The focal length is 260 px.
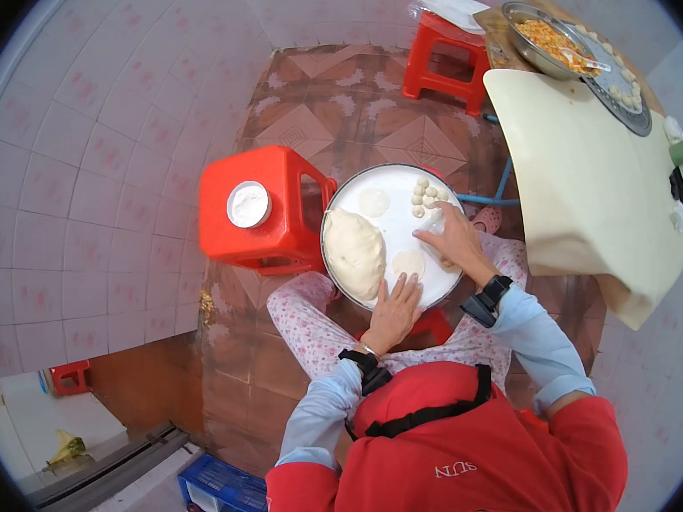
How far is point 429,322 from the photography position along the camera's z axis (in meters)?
0.880

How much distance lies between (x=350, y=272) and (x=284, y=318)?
0.190 meters

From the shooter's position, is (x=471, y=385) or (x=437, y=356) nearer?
(x=471, y=385)

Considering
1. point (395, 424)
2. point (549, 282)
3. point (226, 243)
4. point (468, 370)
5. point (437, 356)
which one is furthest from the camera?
point (549, 282)

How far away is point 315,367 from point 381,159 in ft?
2.950

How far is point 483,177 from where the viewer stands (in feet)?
3.375

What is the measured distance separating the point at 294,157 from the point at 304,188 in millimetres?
446

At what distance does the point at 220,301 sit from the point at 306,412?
996 mm

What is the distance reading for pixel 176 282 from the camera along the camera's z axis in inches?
38.90

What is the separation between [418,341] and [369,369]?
0.780 metres

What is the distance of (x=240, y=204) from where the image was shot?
0.595 meters

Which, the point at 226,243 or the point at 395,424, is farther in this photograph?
the point at 226,243

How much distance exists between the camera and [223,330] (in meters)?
1.174

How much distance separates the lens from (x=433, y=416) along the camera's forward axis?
329 mm

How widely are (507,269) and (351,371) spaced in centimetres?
41.6

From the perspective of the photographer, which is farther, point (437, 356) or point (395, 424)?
point (437, 356)

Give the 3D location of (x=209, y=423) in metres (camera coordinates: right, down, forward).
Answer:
(-0.788, 0.986, 1.171)

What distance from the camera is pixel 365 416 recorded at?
0.417m

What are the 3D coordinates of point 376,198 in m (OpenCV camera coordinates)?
(0.080, -0.131, 0.586)

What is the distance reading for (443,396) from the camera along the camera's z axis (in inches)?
13.79

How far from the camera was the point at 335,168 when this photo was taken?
111.0 cm

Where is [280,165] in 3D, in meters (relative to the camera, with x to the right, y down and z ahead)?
(-0.159, -0.237, 0.645)

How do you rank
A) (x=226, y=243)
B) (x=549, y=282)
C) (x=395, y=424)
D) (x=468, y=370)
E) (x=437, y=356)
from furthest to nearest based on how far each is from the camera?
(x=549, y=282)
(x=226, y=243)
(x=437, y=356)
(x=468, y=370)
(x=395, y=424)
